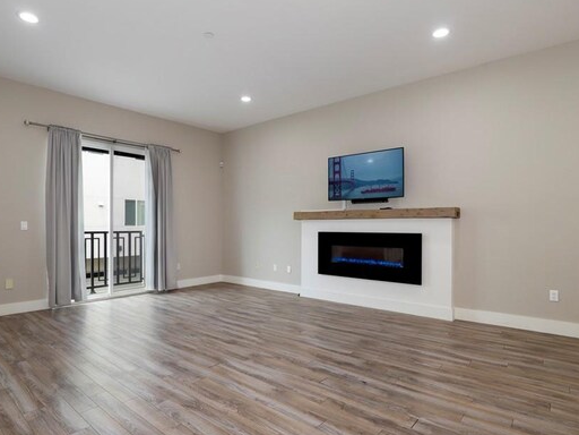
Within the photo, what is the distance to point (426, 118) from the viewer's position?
447cm

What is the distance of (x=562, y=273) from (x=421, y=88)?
2675 millimetres

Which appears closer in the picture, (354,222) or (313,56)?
(313,56)

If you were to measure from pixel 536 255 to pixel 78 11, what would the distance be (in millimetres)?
5081

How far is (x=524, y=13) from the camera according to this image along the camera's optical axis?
3.13 meters

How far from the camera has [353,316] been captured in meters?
4.20

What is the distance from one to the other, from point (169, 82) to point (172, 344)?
10.7ft

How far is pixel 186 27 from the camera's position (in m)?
3.20

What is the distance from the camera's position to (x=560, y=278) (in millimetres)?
3604

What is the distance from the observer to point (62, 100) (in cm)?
470

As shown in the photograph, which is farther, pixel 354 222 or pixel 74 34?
pixel 354 222

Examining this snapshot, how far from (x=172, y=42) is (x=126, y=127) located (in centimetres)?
251

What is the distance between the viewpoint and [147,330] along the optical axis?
354cm

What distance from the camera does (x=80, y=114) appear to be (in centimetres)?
488

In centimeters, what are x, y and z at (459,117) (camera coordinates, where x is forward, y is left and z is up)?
(424, -207, 122)

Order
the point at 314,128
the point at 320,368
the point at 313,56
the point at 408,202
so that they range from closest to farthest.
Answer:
1. the point at 320,368
2. the point at 313,56
3. the point at 408,202
4. the point at 314,128

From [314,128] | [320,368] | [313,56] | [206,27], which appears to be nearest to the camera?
[320,368]

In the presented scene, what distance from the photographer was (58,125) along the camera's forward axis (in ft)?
15.2

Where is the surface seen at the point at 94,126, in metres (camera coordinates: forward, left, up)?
(5.03, 2.99, 1.39)

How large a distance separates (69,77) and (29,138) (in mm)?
1019

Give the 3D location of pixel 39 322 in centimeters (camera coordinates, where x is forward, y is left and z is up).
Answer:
(378, 296, -124)

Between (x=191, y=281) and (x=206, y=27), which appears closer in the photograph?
(x=206, y=27)

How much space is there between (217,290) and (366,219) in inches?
114
